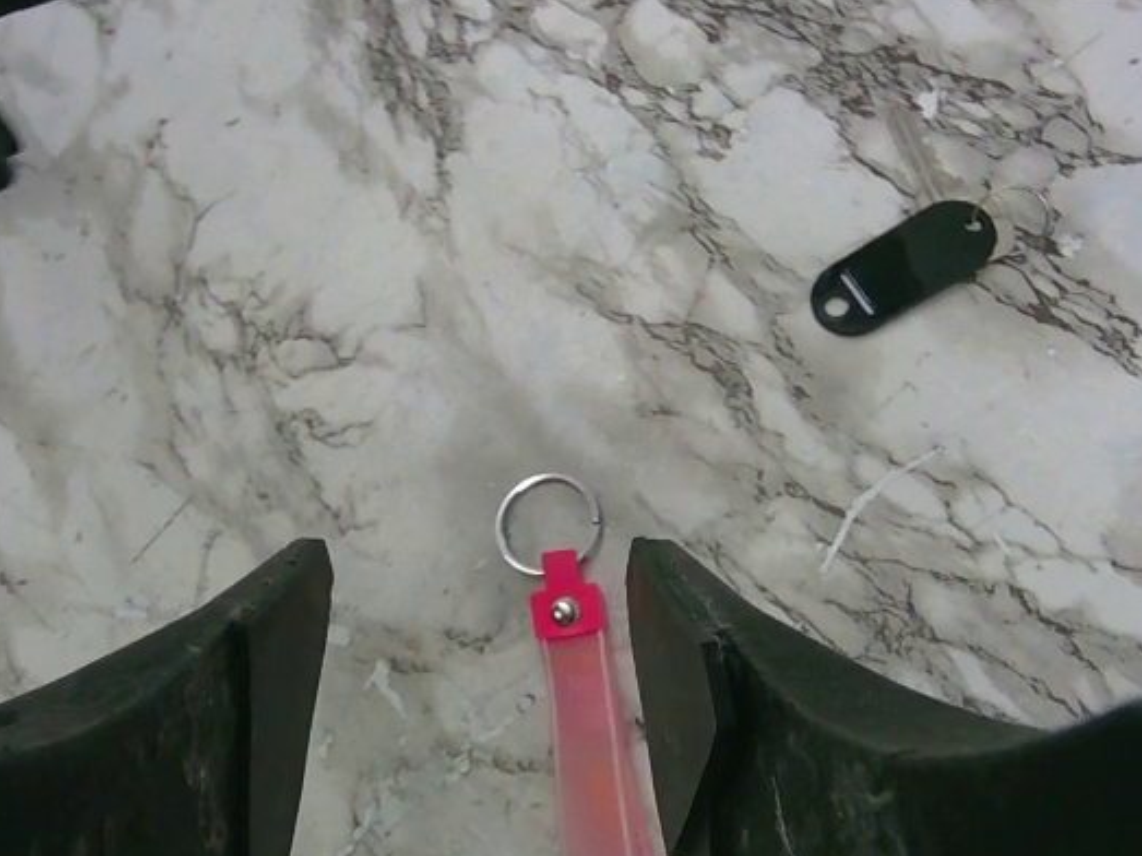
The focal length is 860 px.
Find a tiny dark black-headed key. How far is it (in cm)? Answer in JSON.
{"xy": [933, 250], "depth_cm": 22.2}
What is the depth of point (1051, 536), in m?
0.20
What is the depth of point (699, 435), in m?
0.23
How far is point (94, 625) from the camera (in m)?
0.29
